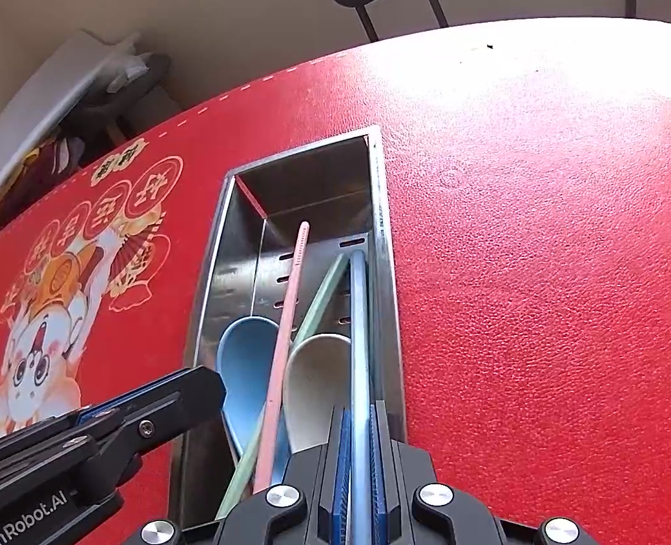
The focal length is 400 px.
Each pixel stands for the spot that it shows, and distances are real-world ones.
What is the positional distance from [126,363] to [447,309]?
0.206 metres

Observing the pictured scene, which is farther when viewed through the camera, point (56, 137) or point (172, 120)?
point (56, 137)

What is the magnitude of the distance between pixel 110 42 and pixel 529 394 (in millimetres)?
1355

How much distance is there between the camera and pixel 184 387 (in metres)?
0.127

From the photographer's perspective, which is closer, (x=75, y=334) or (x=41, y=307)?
(x=75, y=334)

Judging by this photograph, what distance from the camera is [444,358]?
0.551 ft

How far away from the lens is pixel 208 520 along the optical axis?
135 mm

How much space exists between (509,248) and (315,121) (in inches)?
7.76

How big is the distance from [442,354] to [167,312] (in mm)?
178

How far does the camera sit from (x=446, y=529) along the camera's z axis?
2.48 inches

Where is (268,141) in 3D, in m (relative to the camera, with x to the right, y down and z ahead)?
(-0.056, -0.110, 0.319)

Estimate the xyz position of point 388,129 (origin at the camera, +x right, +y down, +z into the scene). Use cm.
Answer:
(3.7, -10.4, 27.4)

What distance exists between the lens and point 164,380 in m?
0.126

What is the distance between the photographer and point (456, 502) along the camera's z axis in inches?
2.67

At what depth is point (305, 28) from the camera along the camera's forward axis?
97.0cm

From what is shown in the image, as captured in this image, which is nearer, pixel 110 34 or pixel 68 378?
pixel 68 378

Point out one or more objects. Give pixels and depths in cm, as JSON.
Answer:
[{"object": "white spoon", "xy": [316, 379], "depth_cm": 15.8}, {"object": "red tablecloth", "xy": [591, 314], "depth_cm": 15.3}, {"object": "blue chopstick", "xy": [360, 347], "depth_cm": 13.2}, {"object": "pink chopstick", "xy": [287, 308], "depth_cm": 17.4}, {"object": "blue spoon", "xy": [245, 359], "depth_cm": 17.7}, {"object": "long steel utensil tray", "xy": [210, 295], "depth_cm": 18.5}]

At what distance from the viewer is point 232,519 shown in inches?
2.57
